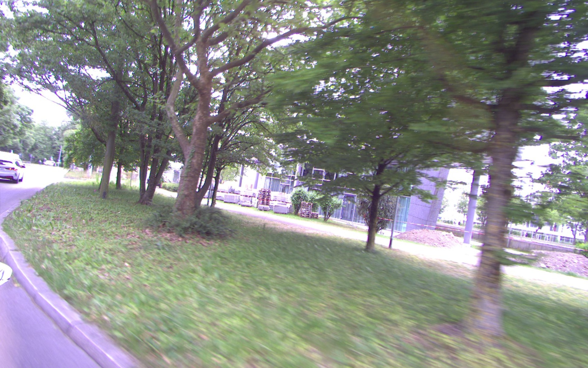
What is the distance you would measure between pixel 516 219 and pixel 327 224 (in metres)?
17.6

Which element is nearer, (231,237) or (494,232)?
(494,232)

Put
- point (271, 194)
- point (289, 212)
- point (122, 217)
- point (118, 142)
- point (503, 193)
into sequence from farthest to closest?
point (271, 194)
point (289, 212)
point (118, 142)
point (122, 217)
point (503, 193)

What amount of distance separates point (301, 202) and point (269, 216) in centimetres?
275

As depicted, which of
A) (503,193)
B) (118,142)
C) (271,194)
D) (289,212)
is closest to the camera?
(503,193)

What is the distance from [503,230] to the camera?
3.46 metres

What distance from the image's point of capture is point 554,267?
1247cm

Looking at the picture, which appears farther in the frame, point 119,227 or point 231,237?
point 231,237

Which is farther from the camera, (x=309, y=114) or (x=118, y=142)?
(x=118, y=142)

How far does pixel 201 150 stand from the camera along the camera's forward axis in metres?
8.21

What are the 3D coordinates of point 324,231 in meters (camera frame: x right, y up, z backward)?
(1.50, -1.95, -15.71)

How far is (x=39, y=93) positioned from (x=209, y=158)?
1237cm

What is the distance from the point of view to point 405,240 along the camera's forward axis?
1617 cm

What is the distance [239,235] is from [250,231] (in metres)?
1.52

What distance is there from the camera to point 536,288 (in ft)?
25.2

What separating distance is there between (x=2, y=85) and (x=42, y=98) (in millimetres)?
2148

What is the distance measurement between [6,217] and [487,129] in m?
10.3

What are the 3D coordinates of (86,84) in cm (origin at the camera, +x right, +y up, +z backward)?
(-873, 433, -1261)

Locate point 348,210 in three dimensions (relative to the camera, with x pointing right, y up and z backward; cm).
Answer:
(521, -172, -2941)

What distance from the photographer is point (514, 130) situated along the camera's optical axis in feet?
11.2

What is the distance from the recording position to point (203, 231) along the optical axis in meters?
7.31

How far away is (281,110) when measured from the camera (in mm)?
4475

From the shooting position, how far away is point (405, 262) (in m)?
8.91
